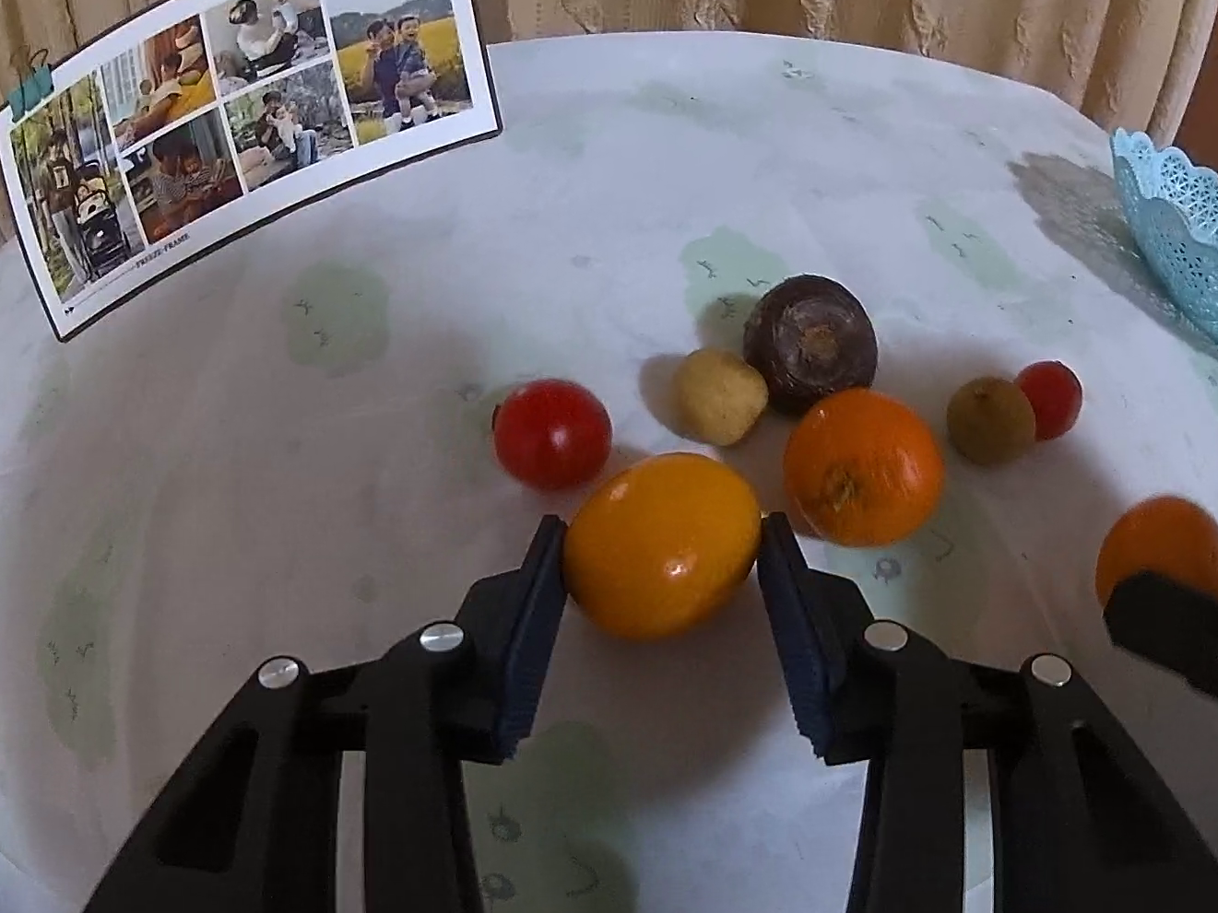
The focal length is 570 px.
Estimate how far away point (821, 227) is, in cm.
23.6
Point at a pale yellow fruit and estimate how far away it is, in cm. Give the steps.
Pixel: (721, 396)
Edge pixels: (670, 377), (760, 419)
Apparent size = sqrt((760 - 670)**2 + (419 - 377)**2) = 99 px
Real size ~ 2.7 cm
Distance = focal length * real size / apparent size = 570 * 2.7 / 99 = 15.5 cm
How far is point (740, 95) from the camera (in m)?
0.34
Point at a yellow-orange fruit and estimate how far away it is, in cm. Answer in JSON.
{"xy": [661, 546], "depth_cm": 10.3}
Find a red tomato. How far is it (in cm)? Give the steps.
Pixel: (552, 433)
Edge pixels: (492, 435), (611, 435)
Apparent size = 611 - 492 = 119 px
Real size ~ 3.0 cm
Distance = focal length * real size / apparent size = 570 * 3.0 / 119 = 14.4 cm
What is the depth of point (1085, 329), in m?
0.20
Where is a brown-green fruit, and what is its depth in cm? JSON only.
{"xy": [990, 419], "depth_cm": 14.6}
